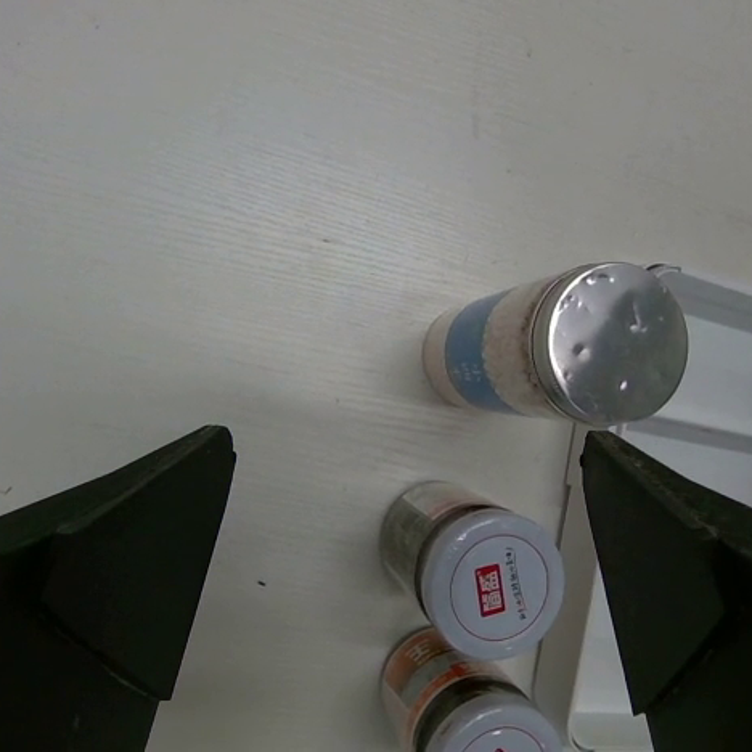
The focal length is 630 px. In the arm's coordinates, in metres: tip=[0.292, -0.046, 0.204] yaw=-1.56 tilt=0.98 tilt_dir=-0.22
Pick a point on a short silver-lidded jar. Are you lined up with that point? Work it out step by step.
Short silver-lidded jar: pixel (584, 346)
Where the gripper would land if lowered straight down: (302, 425)
Gap right in the picture ≈ 0.074 m
Gap up in the picture ≈ 0.029 m
Picture right, in the arm's axes = (cos(yaw), sin(yaw)) = (cos(-1.56), sin(-1.56)) = (0.011, -1.000)
Picture up, in the arm's axes = (-sin(yaw), cos(yaw)) = (1.000, 0.011)
Move = gap right · picture right + gap up · picture up = 0.074 · (0.011, -1.000) + 0.029 · (1.000, 0.011) = (0.030, -0.074) m
New position = tip + move = (0.292, -0.046) + (0.030, -0.074) = (0.322, -0.120) m
Length of the move = √(0.030² + (-0.074)²) = 0.080 m
Lined up (within 0.02 m)? 0.080 ≥ 0.02, so no
